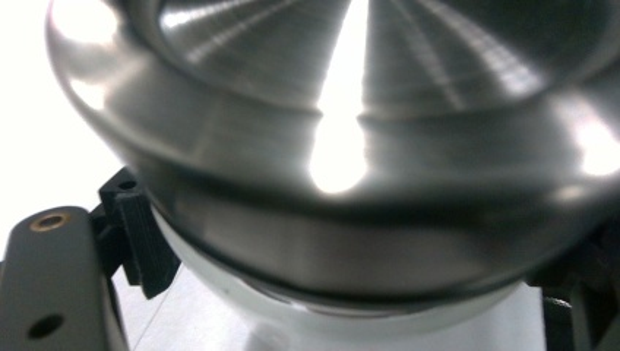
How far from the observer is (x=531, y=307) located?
0.601 ft

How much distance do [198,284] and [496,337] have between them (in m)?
0.166

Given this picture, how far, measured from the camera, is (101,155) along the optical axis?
0.213 metres

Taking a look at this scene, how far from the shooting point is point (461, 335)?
172 mm

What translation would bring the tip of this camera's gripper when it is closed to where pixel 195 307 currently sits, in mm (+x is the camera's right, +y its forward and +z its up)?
(-65, 59, -74)

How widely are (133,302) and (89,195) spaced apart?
77 millimetres

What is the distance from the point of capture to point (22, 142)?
0.698ft

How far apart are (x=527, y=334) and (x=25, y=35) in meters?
0.430

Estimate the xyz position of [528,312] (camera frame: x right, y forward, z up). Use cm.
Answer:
(12.6, 18.2, -7.9)

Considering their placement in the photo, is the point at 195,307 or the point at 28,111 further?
the point at 28,111

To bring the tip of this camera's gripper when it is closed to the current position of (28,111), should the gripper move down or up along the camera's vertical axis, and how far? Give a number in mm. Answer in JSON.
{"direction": "up", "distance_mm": 41}

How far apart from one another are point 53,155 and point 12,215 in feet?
0.146

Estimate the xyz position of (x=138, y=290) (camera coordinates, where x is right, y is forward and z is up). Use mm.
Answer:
(-93, 170, -62)

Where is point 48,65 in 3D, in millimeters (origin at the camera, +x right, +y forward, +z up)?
(-212, 255, 90)

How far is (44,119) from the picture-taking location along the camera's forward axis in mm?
225

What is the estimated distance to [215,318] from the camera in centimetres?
16.5

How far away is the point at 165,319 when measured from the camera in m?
0.162

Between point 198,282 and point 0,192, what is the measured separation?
0.137m

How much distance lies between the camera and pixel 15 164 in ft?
0.667

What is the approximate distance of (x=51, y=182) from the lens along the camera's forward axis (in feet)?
0.653

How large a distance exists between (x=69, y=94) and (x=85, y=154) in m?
0.063
